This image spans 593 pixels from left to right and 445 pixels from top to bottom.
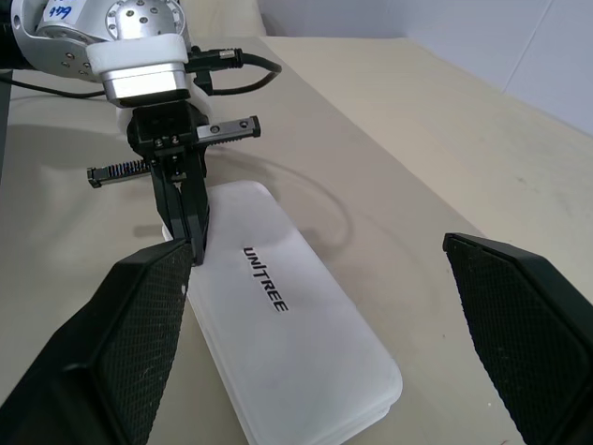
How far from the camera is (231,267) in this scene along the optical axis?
235 mm

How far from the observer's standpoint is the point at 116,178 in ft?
0.831

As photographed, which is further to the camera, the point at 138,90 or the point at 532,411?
the point at 138,90

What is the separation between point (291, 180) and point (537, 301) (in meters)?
0.279

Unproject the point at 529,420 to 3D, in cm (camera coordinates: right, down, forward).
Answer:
(4.3, 3.7, 6.8)

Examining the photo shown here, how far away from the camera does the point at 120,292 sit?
68mm

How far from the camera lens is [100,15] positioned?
0.215 m

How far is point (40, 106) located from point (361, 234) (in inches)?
13.60

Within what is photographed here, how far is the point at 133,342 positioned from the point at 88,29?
22.4cm

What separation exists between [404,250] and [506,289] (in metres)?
0.216

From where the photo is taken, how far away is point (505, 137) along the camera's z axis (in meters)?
0.484

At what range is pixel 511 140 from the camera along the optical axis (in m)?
0.479

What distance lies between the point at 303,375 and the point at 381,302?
0.079m

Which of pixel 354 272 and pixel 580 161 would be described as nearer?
pixel 354 272

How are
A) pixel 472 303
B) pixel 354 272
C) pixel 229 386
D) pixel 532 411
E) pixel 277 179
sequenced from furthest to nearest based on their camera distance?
pixel 277 179, pixel 354 272, pixel 229 386, pixel 472 303, pixel 532 411

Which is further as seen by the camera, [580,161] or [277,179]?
[580,161]

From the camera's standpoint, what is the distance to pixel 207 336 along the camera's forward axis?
0.206 m

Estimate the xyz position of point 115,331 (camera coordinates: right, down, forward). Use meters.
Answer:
(-0.030, 0.018, 0.060)

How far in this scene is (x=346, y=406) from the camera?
0.186 metres

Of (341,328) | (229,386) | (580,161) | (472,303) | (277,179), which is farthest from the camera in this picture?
(580,161)

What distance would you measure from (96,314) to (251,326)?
15.2 cm

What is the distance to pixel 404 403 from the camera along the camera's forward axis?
0.202 m

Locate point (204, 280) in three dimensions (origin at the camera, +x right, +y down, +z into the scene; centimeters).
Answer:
(-5.6, 3.5, 22.4)
